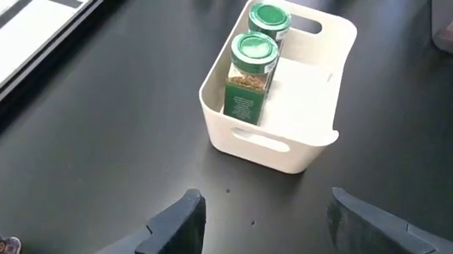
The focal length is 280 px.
Determine if the end effector, advanced 14 inches along its pointing direction, would still be short of the green-lidded jar at (255, 49). Format: JSON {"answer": false}
In the gripper's camera frame: up or down to point at the green-lidded jar at (255, 49)? Format: JSON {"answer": "up"}
